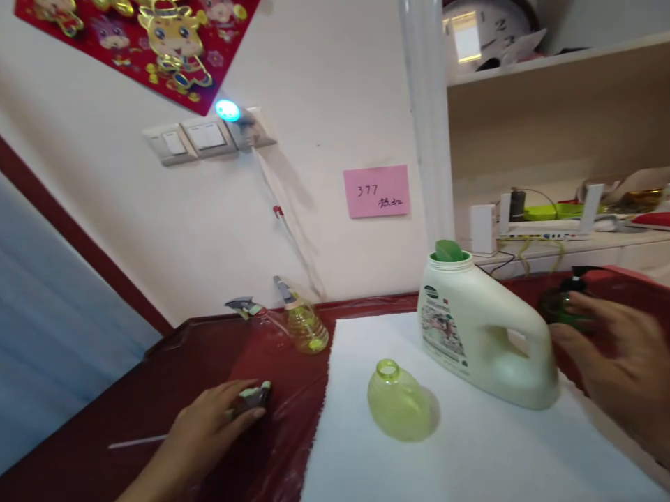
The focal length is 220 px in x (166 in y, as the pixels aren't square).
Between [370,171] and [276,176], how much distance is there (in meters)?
0.209

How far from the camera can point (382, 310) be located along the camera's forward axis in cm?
55.7

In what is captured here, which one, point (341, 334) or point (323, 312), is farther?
point (323, 312)

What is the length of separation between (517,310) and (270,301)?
57.9 cm

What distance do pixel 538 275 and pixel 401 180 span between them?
508 mm

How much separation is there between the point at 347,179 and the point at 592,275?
672 millimetres

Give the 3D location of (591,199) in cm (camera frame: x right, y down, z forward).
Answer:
(63.7, -16.8, 50.3)

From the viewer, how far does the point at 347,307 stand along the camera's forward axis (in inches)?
23.96

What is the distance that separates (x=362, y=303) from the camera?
0.604m

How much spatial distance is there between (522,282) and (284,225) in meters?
0.655

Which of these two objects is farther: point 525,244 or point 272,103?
point 525,244

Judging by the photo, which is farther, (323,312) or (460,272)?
(323,312)

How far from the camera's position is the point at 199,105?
437 millimetres

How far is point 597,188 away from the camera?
488 millimetres

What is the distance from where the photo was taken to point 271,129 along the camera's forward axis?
1.472ft

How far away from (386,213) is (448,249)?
24.6cm

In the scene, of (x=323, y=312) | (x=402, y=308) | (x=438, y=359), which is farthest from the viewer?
(x=323, y=312)

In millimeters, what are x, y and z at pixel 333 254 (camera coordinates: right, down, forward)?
(-3, 14, 578)

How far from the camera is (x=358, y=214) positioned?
518mm

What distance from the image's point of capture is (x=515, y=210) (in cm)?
75.0

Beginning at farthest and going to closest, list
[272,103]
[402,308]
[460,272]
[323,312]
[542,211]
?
[542,211] > [323,312] > [402,308] > [272,103] > [460,272]

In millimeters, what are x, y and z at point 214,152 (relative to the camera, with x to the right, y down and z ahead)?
(-252, -274, 481)

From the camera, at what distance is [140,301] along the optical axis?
0.702 meters
